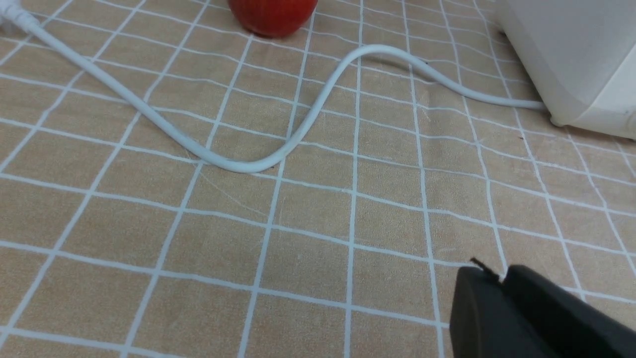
**Question:** How far back from the lens is the spot at [105, 242]? Use m.
**Answer:** 0.209

**Question:** Relative to the camera, is the spot at [251, 337] nearer than the spot at [593, 298]? Answer yes or no.
**Answer:** Yes

**Question:** Which would the camera see as farther away: the spot at [592, 62] or the spot at [114, 245]?
**Answer:** spot at [592, 62]

**Question:** which is nearer, the spot at [605, 225] or the spot at [97, 168]
**Answer:** spot at [97, 168]

